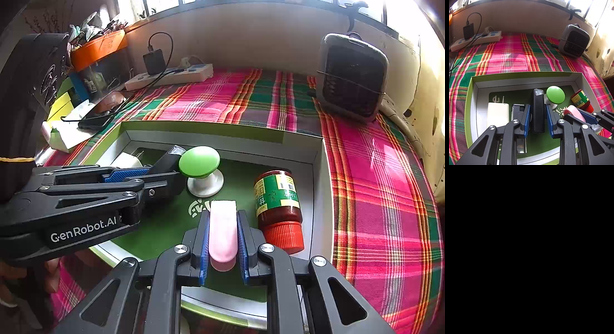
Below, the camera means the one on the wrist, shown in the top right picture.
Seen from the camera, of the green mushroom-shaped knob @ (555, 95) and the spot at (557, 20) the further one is the spot at (557, 20).
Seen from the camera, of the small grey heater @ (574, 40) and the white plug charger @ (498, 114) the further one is the small grey heater.
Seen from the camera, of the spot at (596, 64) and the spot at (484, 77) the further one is the spot at (596, 64).
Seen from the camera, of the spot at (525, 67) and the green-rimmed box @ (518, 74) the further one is the spot at (525, 67).
